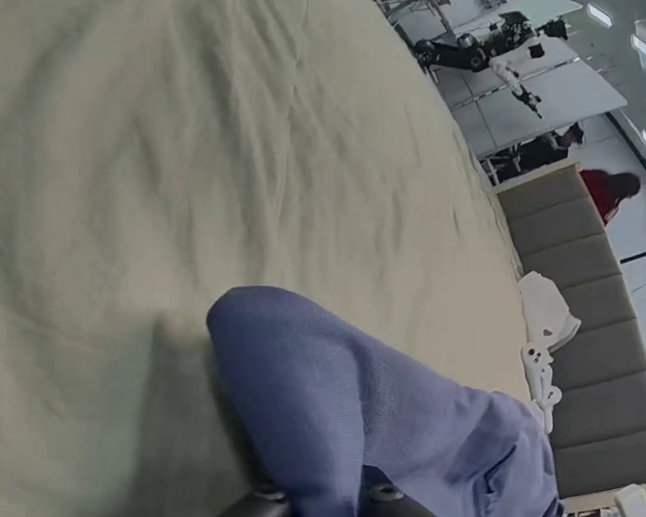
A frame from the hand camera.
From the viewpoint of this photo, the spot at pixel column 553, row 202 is 114.8cm away.
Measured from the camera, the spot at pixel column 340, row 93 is 25.6cm away.
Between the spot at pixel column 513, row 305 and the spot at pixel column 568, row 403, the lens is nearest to the spot at pixel column 513, row 305.
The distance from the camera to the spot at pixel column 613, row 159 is 621.1cm.
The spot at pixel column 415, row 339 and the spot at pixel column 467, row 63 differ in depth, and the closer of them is the spot at pixel column 415, row 339.
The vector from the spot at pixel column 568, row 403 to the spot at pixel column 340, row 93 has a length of 104.7cm.
